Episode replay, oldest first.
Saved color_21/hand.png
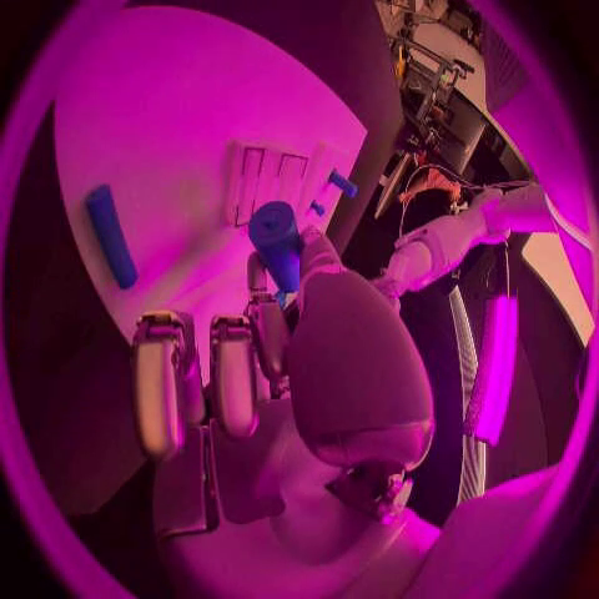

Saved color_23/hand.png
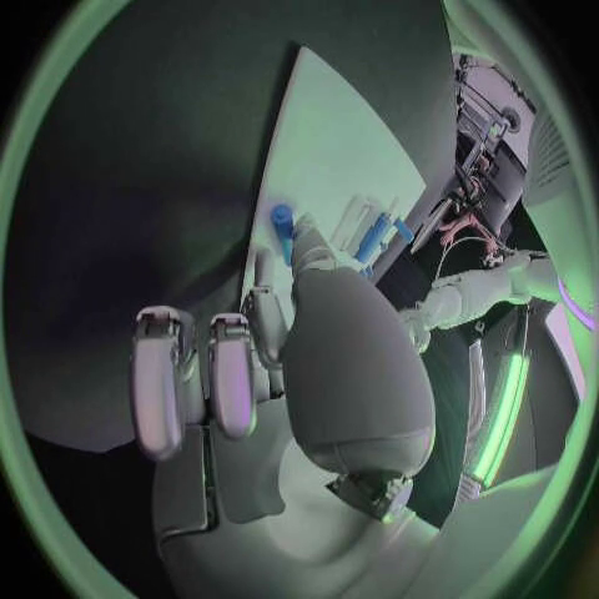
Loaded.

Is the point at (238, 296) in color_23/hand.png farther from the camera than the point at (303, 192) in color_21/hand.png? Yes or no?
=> No.
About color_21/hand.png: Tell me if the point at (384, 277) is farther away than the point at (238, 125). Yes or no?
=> Yes.
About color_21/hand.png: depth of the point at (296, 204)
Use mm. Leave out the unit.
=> 201
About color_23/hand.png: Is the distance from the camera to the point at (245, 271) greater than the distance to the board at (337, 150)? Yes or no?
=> Yes.
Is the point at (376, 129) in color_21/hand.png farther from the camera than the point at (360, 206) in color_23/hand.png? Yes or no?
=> Yes.
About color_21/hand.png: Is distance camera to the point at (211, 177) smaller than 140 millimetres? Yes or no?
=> Yes.
